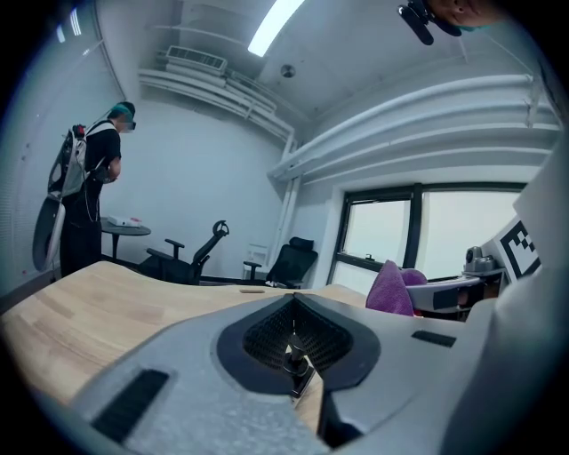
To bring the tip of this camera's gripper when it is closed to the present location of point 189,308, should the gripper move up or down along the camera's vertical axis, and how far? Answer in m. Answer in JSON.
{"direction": "down", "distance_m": 0.191}

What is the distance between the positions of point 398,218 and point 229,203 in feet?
7.295

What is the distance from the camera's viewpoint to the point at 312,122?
2.041 metres

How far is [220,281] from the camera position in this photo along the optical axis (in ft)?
6.240

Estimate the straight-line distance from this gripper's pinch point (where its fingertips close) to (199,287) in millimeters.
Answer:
534

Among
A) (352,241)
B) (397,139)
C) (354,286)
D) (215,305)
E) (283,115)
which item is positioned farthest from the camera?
(283,115)

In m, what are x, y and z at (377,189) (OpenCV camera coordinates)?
(1.048, -0.449, 1.408)

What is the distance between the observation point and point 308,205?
2.001m

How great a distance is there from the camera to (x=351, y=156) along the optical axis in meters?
1.304

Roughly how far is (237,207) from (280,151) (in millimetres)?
1356

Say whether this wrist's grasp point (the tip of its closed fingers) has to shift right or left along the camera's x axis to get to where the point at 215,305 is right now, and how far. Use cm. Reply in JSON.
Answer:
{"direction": "left", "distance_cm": 25.2}

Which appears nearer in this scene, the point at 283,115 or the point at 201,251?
the point at 201,251

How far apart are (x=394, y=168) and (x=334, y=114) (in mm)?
1455

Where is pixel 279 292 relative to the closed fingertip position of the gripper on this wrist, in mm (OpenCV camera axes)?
(-55, 265, 504)

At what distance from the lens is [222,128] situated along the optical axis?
5.870 feet

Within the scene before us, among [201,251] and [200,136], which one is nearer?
[201,251]

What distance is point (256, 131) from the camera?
2096mm

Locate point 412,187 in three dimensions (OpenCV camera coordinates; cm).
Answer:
(125.2, -40.3, 106.3)

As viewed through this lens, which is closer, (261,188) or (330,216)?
(330,216)

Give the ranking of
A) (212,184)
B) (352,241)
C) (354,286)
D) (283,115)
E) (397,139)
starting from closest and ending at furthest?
(397,139), (354,286), (352,241), (212,184), (283,115)

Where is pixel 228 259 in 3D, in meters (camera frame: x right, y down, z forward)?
(-0.960, 0.514, 1.976)

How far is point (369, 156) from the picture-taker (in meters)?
1.227

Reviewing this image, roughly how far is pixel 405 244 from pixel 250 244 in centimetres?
209.7

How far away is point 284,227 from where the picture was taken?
200.5 cm

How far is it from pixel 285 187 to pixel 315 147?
4.086ft

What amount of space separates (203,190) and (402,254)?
101.54 inches

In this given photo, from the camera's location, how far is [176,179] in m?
1.499
